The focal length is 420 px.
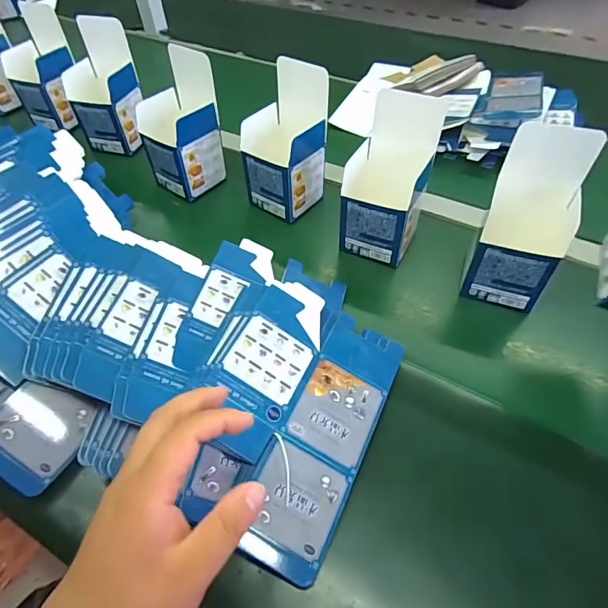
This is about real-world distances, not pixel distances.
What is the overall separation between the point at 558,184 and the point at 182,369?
1.363ft

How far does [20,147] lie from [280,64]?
35.5 cm

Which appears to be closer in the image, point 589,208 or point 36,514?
point 36,514

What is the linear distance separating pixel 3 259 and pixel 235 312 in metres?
0.24

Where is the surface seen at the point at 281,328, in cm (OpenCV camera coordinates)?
(-2.3, 2.5, 43.0)

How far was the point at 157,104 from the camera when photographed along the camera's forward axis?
609 millimetres

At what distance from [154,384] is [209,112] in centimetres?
39.9

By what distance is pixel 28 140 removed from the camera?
557 mm

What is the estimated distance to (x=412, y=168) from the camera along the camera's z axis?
1.684 ft

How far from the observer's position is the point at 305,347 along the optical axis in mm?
429

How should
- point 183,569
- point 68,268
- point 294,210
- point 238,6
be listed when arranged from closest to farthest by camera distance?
point 183,569, point 68,268, point 294,210, point 238,6

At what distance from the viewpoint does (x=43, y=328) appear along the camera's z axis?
0.40m

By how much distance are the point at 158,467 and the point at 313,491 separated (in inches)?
6.65

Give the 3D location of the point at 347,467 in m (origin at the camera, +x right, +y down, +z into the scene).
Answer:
(0.039, 0.147, 0.385)

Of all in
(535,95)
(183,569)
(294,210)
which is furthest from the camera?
(535,95)

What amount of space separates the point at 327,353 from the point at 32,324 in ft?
0.96

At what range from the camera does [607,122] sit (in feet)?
2.76

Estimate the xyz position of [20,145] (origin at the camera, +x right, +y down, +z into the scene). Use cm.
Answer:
(-37.1, -20.7, 54.3)

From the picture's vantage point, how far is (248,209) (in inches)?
25.12

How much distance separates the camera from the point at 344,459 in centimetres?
38.9

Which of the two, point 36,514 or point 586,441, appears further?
point 586,441

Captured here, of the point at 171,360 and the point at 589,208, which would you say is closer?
the point at 171,360

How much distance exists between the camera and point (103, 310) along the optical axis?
414 millimetres
